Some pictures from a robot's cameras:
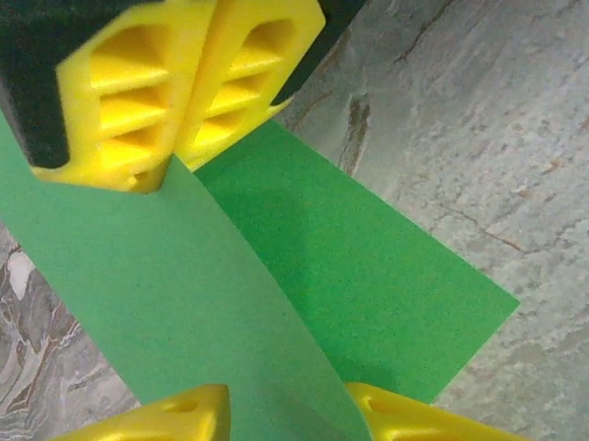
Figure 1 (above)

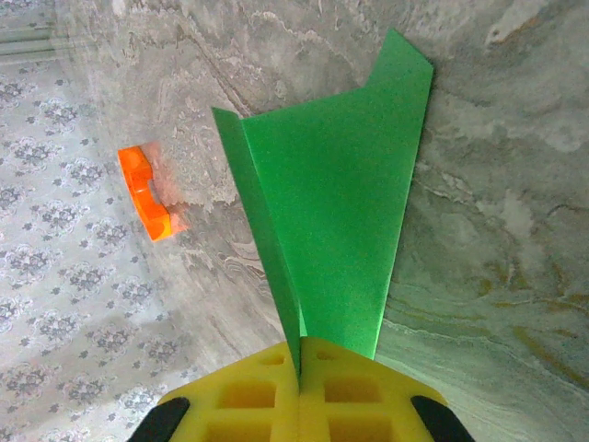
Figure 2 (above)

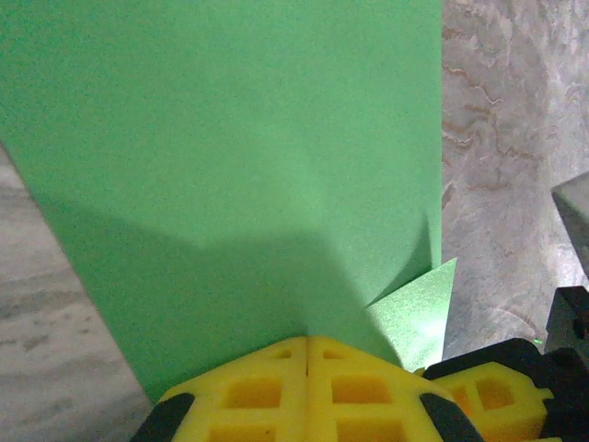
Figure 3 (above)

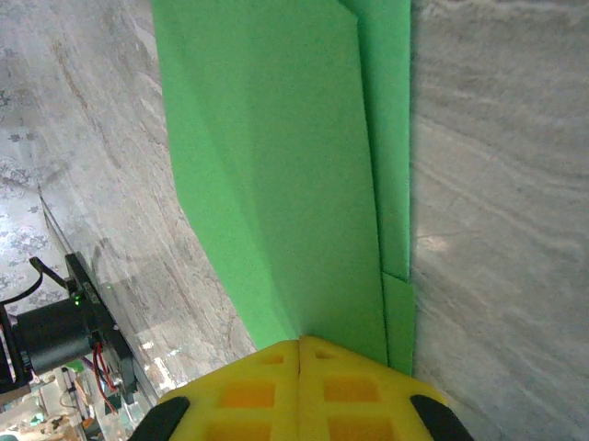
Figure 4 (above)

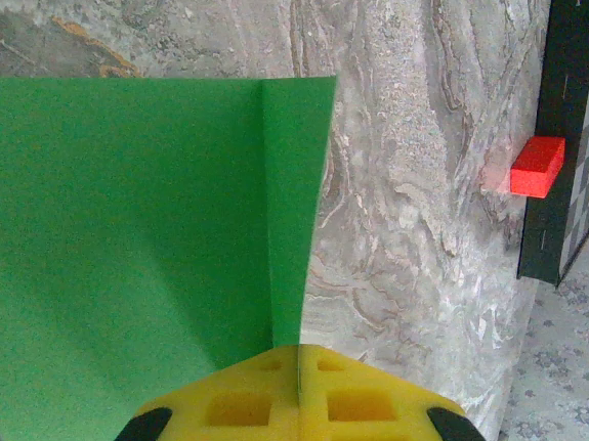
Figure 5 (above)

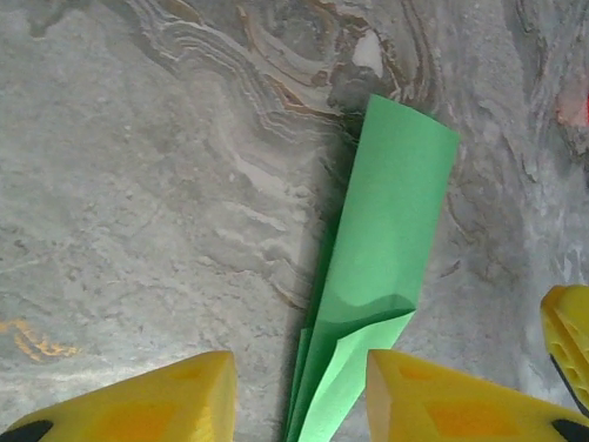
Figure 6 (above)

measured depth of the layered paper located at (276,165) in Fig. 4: 8.2 centimeters
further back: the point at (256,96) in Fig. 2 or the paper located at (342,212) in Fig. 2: the point at (256,96) in Fig. 2
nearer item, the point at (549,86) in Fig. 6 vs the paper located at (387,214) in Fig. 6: the paper located at (387,214) in Fig. 6
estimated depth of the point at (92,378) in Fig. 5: 11.5 centimeters
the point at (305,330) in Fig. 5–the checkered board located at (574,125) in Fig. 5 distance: 35.8 centimeters
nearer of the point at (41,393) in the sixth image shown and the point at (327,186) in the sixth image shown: the point at (41,393) in the sixth image shown
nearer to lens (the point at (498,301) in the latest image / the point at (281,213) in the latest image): the point at (281,213) in the latest image
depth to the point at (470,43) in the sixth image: 26.1 centimeters
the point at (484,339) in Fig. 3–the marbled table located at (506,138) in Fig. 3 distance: 10.8 centimeters
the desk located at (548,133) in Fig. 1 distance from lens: 10.1 centimeters
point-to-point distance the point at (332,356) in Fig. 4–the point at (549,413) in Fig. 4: 3.9 centimeters
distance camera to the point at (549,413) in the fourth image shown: 5.2 centimeters
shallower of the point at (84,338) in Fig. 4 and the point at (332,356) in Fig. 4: the point at (332,356) in Fig. 4
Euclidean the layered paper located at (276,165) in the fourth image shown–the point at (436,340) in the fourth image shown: 4.9 centimeters
